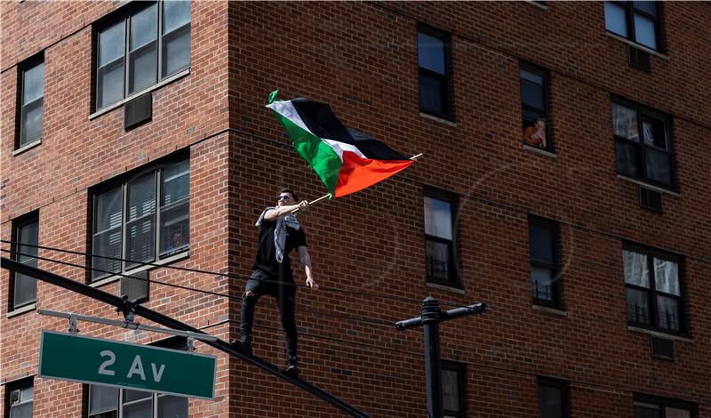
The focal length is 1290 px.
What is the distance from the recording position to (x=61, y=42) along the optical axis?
2202 cm

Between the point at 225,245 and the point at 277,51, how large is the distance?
326 centimetres

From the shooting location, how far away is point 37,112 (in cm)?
2227

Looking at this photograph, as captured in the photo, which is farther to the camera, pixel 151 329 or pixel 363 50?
pixel 363 50

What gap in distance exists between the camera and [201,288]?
18188 mm

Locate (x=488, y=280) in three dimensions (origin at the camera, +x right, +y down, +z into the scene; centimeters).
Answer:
(216, 116, 2097)

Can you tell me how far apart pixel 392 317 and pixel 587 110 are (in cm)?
635

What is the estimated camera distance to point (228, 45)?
18.7 metres

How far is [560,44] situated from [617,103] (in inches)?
69.8

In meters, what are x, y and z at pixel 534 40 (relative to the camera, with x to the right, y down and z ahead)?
(3.21, -3.02, 23.09)

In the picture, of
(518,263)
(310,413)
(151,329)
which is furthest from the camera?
(518,263)

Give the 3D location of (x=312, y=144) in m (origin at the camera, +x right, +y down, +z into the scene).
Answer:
(-0.49, -0.73, 14.58)

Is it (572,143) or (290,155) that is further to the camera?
(572,143)

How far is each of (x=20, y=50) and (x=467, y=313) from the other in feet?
39.0

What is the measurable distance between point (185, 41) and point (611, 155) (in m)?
8.39

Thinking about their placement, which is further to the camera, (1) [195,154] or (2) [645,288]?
(2) [645,288]

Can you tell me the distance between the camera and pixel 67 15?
72.4ft

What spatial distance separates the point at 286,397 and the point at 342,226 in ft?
9.31

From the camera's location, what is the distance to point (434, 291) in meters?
20.2

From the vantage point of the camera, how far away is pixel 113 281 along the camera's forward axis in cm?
1977

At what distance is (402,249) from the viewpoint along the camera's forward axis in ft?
65.8

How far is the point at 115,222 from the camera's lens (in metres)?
20.2

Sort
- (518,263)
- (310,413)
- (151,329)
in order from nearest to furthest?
(151,329) → (310,413) → (518,263)
